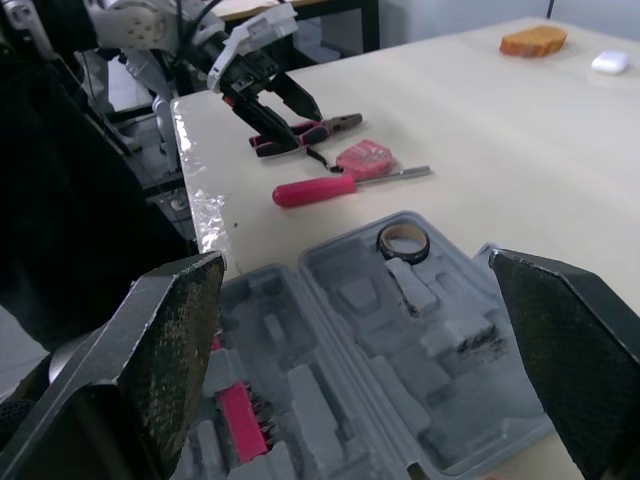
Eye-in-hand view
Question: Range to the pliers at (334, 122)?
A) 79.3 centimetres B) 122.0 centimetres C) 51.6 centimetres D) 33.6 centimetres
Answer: C) 51.6 centimetres

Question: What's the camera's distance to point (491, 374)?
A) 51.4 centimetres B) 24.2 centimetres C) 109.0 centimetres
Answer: B) 24.2 centimetres

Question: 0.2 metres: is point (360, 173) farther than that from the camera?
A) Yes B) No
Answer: A) Yes

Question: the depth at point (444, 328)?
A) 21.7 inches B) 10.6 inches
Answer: B) 10.6 inches

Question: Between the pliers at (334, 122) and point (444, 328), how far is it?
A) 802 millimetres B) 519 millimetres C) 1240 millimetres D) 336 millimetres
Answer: D) 336 millimetres

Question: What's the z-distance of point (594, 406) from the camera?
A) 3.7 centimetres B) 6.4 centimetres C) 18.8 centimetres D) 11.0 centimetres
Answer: B) 6.4 centimetres

